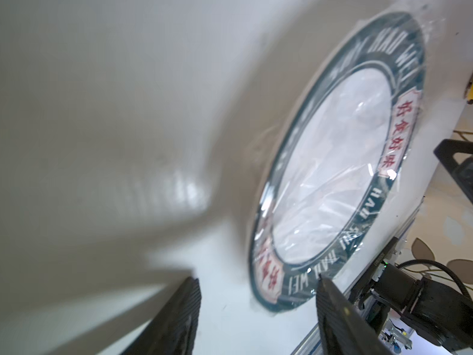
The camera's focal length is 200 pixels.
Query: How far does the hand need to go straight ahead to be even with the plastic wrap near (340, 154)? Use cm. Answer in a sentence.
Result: In the pointing direction, the distance still to close between the jaws and the plastic wrap near (340, 154) is 5.5 cm.
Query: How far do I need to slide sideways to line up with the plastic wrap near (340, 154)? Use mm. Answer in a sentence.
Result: Laterally, the plastic wrap near (340, 154) lies away from the gripper tips by 51 mm right.
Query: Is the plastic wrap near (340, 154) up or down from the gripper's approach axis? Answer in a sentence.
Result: To aim directly at the plastic wrap near (340, 154), the end effector must shift, in its own frame, up.
